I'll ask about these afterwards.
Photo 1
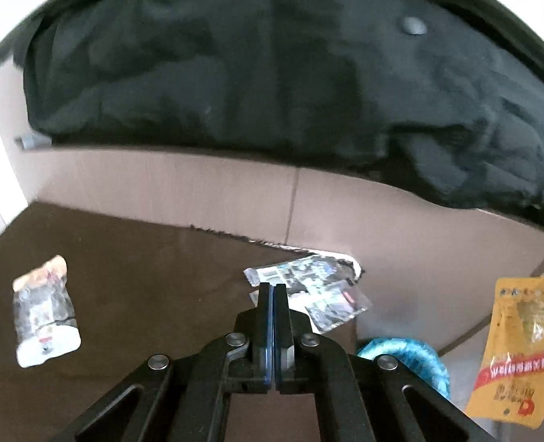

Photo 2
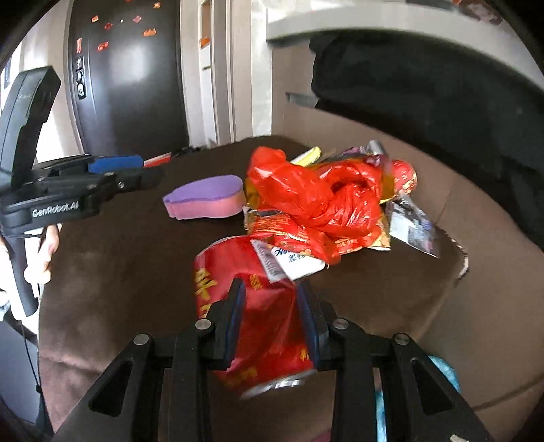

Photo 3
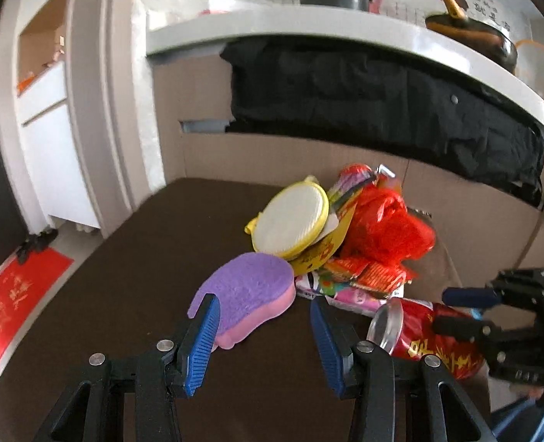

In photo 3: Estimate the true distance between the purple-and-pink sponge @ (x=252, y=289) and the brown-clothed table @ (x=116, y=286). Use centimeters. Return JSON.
{"estimate_cm": 16.9}
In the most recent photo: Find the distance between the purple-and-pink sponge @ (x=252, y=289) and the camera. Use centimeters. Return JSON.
{"estimate_cm": 19.8}
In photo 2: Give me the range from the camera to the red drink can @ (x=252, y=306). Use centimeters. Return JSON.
{"estimate_cm": 12.1}
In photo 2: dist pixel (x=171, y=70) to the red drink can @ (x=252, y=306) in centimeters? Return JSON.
{"estimate_cm": 206.1}
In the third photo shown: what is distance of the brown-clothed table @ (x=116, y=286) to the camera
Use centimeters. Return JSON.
{"estimate_cm": 22.9}
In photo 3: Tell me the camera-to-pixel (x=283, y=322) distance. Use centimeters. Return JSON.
{"estimate_cm": 20.5}
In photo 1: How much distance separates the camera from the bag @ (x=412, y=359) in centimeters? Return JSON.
{"estimate_cm": 37.0}
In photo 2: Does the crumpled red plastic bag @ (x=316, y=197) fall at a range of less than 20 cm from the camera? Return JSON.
{"estimate": true}
